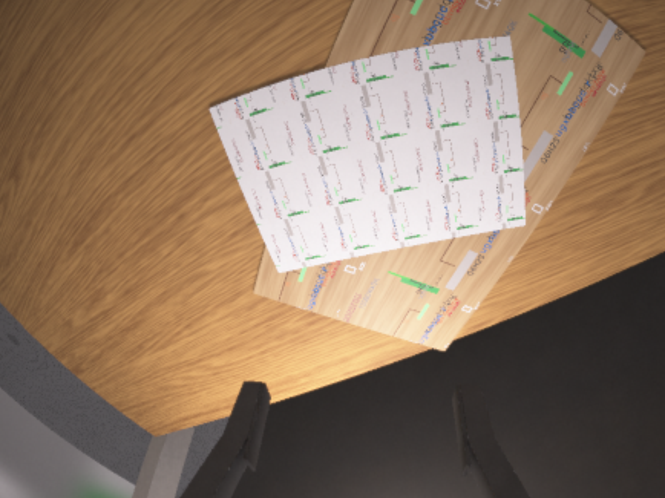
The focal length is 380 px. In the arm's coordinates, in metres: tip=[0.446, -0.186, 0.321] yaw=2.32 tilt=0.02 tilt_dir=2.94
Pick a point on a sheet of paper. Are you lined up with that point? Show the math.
Sheet of paper: at (380, 152)
Going straight down, the gripper lands at: (371, 151)
Offset right in the picture ≈ 0.009 m
Offset up in the picture ≈ 0.000 m
Picture right, in the arm's axes = (cos(yaw), sin(yaw)) = (cos(2.32), sin(2.32)) = (-0.681, 0.732)
Picture up, in the arm's axes = (-sin(yaw), cos(yaw)) = (-0.732, -0.681)
Move = offset right × picture right + offset up × picture up = 0.009 × (-0.681, 0.732) + 0.000 × (-0.732, -0.681) = (-0.006, 0.007) m
New position = tip + move = (0.446, -0.186) + (-0.006, 0.007) = (0.440, -0.179) m
Distance to move = √((-0.006)² + 0.007²) = 0.009 m
Lined up (within 0.02 m)? 0.009 < 0.02, so yes
